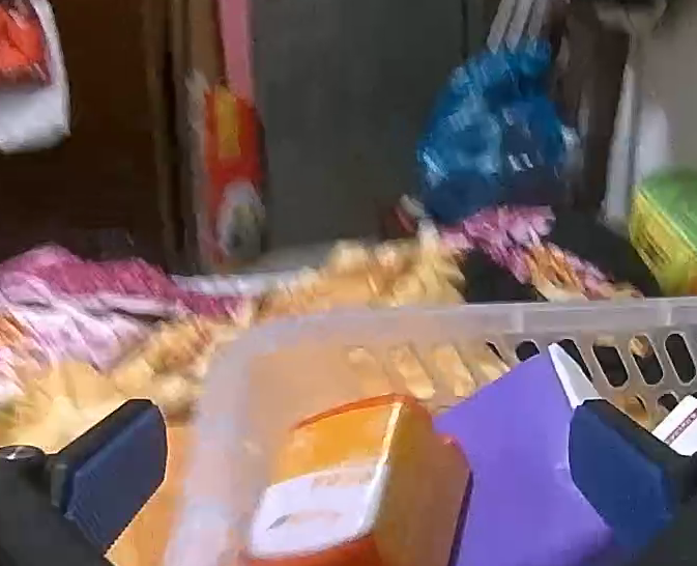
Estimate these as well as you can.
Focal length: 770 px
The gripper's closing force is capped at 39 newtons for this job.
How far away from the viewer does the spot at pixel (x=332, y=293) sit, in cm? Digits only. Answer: 118
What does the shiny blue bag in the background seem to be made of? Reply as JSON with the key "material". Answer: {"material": "plastic"}
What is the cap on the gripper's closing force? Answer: 39 newtons
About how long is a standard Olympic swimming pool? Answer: 50 metres
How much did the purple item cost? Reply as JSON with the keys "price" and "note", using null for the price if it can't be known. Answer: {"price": null, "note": "The photo doesn't show what it cost, so I can't tell."}
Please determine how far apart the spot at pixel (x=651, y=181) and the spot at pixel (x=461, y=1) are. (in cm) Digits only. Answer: 156
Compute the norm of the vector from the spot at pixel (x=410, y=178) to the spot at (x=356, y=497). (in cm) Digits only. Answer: 261
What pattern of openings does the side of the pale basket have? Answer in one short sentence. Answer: It has rows of rounded, elongated slots.
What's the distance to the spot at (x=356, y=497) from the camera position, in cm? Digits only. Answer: 19
